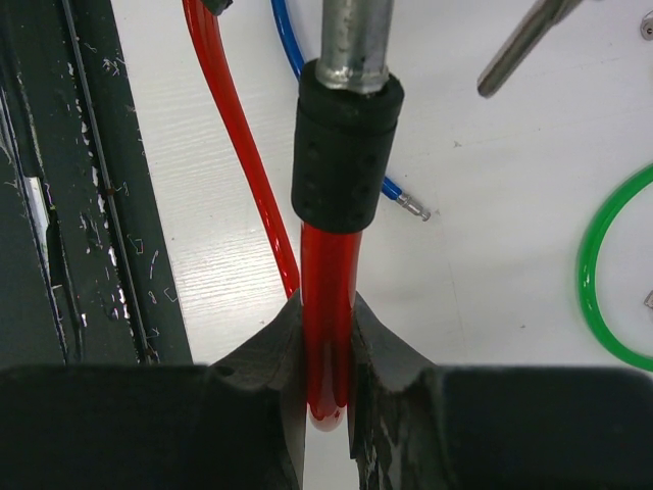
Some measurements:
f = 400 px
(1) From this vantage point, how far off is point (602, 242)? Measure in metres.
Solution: 0.355 metres
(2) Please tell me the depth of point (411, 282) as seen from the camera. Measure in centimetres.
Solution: 35.3 centimetres
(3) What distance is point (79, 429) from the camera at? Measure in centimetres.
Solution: 3.1 centimetres
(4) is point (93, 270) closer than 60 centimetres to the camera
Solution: yes
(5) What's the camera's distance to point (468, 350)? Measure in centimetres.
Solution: 35.7 centimetres
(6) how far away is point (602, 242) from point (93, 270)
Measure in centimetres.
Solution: 45.1 centimetres
